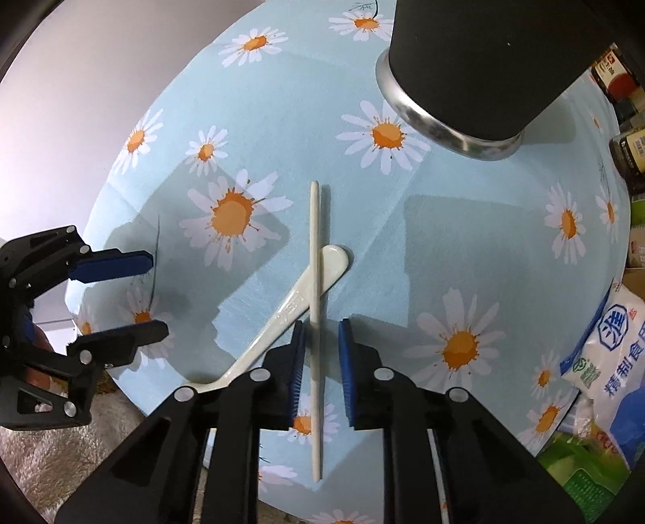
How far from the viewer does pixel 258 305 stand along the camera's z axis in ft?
0.442

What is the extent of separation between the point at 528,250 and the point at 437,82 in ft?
0.381

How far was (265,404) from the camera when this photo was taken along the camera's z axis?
0.225ft

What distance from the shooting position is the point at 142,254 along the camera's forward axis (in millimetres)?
125

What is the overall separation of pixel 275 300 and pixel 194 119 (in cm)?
14.8

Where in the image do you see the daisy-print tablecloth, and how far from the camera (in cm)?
(443, 250), 12.5 cm

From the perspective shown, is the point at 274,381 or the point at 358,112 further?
the point at 358,112

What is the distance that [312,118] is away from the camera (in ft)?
0.441

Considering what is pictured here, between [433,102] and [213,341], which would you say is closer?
[433,102]

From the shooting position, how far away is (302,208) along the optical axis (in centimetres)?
13.4

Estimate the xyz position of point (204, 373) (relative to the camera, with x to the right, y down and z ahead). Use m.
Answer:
(-0.075, 0.069, 0.138)

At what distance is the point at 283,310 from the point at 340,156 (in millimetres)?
92

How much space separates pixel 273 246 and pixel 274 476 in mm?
165

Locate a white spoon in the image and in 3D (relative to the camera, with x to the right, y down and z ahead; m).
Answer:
[281, 310], at (-0.020, 0.023, 0.130)

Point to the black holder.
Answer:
(483, 60)

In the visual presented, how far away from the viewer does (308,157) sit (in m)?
0.134

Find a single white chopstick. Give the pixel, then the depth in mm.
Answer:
(315, 225), 129 mm

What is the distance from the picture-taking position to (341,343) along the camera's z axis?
0.108 m

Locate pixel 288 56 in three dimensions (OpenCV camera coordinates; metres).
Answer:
(-0.024, -0.163, 0.138)

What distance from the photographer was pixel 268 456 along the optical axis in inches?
5.21

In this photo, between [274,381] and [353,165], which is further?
[353,165]
